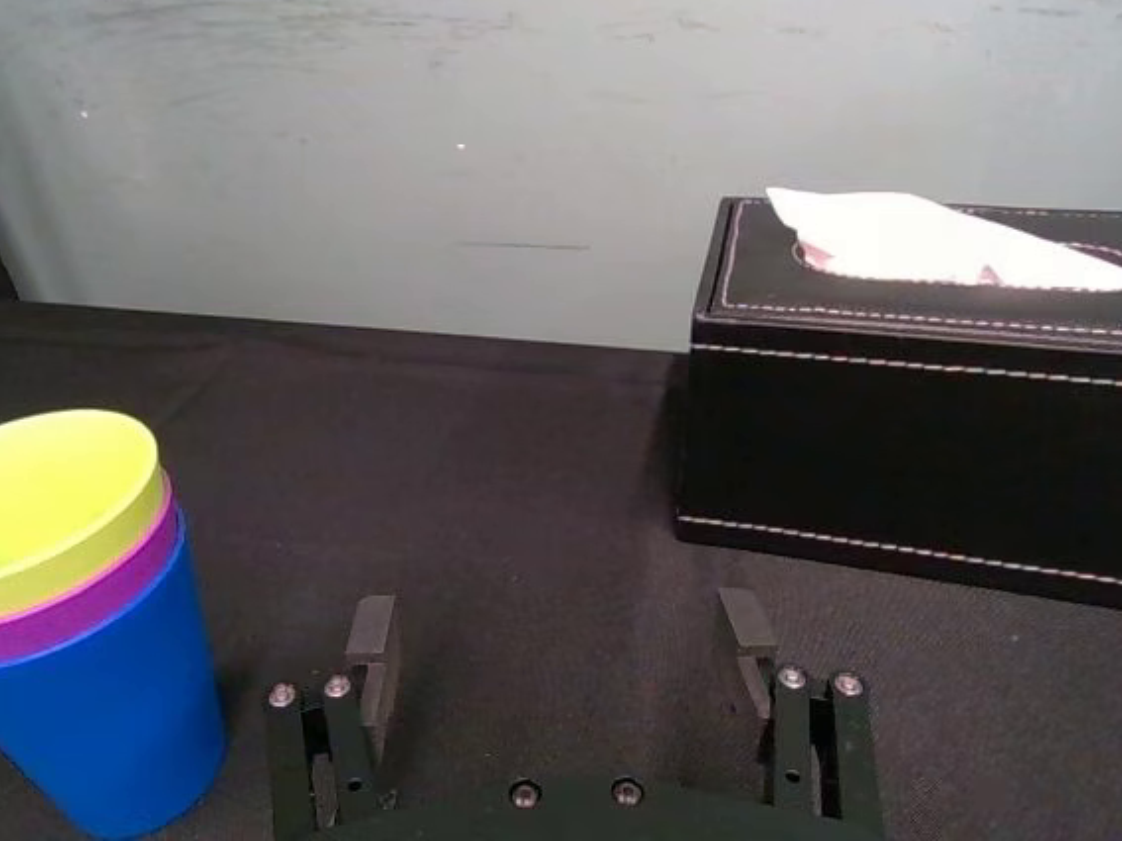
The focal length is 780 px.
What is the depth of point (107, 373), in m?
0.445
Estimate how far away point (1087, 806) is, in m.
0.202
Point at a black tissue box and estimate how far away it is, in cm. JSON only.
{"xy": [915, 396], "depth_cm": 24.0}
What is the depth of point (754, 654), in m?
0.160
